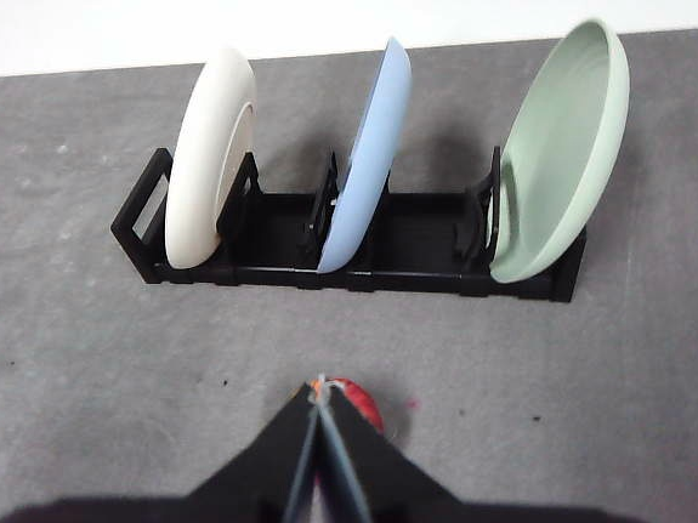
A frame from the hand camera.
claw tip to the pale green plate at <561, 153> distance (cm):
38
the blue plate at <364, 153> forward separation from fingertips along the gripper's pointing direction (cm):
26
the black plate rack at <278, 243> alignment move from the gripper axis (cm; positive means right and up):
(-5, -8)
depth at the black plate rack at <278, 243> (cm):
56
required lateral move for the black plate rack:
left
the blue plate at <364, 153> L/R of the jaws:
right
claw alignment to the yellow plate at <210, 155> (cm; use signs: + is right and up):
(-9, 2)
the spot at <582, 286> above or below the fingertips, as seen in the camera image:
above
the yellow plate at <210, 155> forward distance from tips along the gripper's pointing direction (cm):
30
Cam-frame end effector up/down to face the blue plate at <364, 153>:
up
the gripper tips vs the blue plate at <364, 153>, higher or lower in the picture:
lower
